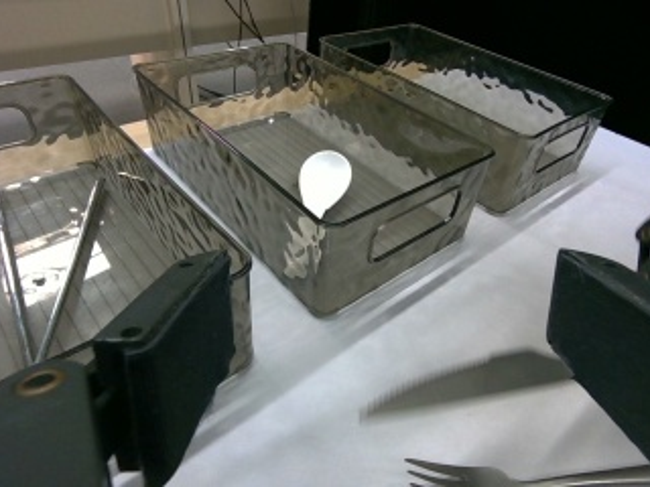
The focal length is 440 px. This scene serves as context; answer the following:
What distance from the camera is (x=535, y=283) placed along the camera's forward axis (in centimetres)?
31.0

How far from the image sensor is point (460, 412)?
0.23m

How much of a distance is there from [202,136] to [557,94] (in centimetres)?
35.3

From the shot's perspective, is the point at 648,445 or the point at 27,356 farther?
the point at 27,356

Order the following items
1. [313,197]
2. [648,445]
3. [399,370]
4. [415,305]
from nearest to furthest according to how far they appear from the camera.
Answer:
[648,445]
[399,370]
[415,305]
[313,197]

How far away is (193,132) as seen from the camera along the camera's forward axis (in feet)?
1.04

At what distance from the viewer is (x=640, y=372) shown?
2.64 inches

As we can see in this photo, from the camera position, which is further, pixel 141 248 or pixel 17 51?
pixel 17 51

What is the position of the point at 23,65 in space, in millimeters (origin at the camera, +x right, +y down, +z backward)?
(-868, -514, -1324)

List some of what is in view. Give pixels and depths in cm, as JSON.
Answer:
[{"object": "knife", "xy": [476, 382], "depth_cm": 24.5}]

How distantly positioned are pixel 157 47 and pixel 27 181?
4.377 ft

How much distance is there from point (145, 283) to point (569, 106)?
419mm

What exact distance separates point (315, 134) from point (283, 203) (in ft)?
0.74

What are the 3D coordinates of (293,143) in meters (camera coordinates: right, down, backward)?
(-0.030, -0.100, -0.441)

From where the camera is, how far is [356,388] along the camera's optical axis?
0.24m

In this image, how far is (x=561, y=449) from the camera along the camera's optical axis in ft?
0.71

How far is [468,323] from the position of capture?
0.28 m

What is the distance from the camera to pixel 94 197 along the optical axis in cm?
34.6
